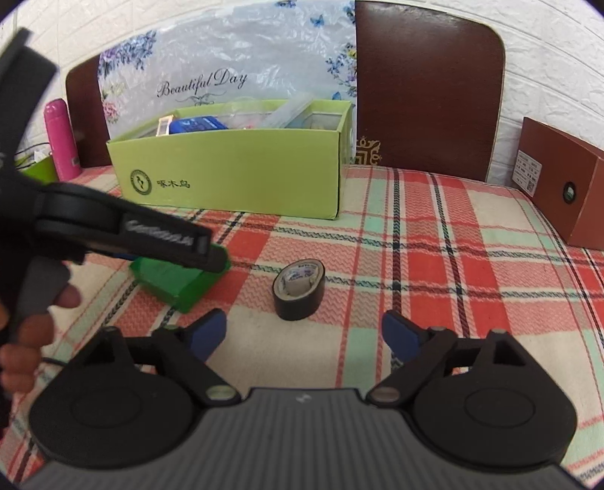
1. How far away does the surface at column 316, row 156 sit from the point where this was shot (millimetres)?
It's about 232 millimetres away.
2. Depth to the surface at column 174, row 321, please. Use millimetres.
I'd estimate 177 millimetres.
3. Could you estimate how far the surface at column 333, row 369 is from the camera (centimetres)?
I'd say 15.2 centimetres.
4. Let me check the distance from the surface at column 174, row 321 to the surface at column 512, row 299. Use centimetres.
26.0 centimetres
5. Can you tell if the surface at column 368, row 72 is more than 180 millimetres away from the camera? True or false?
true
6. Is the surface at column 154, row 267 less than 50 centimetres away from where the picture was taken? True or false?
true
